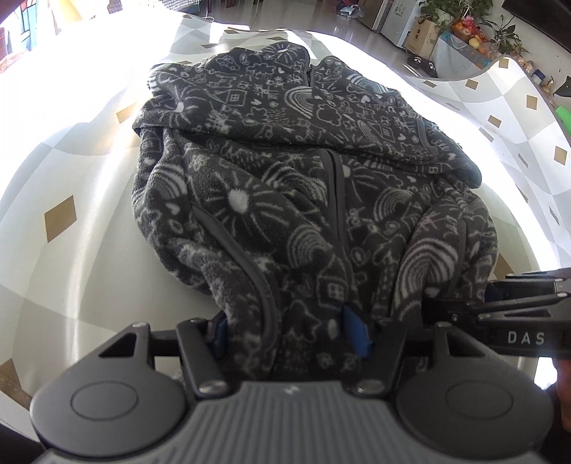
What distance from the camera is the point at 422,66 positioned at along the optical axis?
1.447 m

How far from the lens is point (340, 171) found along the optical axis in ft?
0.661

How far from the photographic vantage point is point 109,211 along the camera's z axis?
0.191 m

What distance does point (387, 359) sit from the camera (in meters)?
0.072

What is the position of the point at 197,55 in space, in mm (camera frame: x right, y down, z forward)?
(-184, -369, 394)

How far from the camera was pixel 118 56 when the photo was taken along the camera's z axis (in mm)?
332

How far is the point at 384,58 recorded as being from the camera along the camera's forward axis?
143.8 cm

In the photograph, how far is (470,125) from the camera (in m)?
0.420

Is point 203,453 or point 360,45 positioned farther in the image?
point 360,45

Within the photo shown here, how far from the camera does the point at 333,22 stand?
183.2cm

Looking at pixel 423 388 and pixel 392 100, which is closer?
pixel 423 388

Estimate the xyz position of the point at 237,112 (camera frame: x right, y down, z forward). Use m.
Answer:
(-0.049, -0.121, 0.215)

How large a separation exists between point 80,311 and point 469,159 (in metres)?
0.406

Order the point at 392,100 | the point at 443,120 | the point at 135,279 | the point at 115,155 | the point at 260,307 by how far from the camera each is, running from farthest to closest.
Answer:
the point at 443,120
the point at 392,100
the point at 115,155
the point at 135,279
the point at 260,307

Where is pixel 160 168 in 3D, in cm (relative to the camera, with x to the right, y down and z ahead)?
(-9.0, -5.4, 16.2)

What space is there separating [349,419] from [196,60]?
520mm

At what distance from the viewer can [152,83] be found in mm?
218

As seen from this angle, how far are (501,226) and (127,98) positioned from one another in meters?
0.550

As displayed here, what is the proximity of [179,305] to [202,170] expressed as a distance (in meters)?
0.091

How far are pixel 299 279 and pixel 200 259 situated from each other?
55 mm

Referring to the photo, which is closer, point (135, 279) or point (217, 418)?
point (217, 418)

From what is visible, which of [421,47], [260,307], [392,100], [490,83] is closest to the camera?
[260,307]

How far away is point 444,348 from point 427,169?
0.227m
